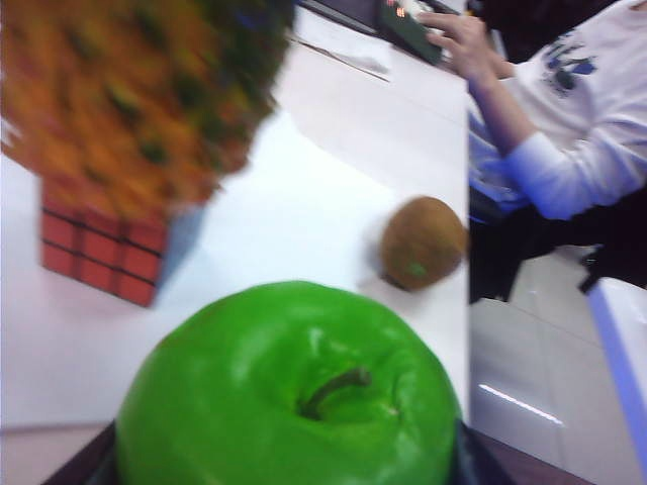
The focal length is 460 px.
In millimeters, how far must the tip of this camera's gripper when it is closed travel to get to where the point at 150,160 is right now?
98

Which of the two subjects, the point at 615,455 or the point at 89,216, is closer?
the point at 89,216

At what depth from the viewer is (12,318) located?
0.641ft

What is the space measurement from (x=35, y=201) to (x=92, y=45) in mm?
155

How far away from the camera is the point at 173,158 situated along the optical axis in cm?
15.1

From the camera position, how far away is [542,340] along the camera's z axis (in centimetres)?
162.9

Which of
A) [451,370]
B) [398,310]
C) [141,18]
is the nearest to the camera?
[141,18]

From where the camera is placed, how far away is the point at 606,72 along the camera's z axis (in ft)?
2.580

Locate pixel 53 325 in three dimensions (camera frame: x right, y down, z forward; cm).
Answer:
(-12.1, 3.6, 20.0)

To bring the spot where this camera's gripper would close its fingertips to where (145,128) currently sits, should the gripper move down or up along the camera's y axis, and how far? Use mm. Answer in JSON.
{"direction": "up", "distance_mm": 73}

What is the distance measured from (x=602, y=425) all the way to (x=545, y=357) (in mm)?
253

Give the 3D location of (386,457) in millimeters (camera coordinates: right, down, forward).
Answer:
(9, 35, 76)

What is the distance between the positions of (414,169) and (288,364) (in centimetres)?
39.2

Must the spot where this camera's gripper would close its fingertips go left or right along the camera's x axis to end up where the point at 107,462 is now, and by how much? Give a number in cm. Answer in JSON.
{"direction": "left", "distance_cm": 3.3}

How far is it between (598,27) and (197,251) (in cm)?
94.3

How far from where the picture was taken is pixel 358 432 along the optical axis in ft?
0.259

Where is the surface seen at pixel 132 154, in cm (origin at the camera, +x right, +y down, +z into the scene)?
(-6.3, -2.9, 14.7)

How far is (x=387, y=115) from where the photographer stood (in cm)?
53.5

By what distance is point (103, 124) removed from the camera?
14.0 cm

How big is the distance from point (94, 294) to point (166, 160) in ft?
0.342

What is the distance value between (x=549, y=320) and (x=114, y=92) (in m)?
1.857

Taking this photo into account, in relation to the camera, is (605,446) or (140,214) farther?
(605,446)

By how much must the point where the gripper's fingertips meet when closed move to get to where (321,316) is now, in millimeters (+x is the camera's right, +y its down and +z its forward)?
(7, -22, 2)

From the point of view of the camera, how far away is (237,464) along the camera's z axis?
0.069 meters

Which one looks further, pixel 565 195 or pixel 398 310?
pixel 565 195

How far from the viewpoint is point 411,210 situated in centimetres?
30.1

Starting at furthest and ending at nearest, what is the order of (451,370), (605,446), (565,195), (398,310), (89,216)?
(605,446), (565,195), (398,310), (451,370), (89,216)
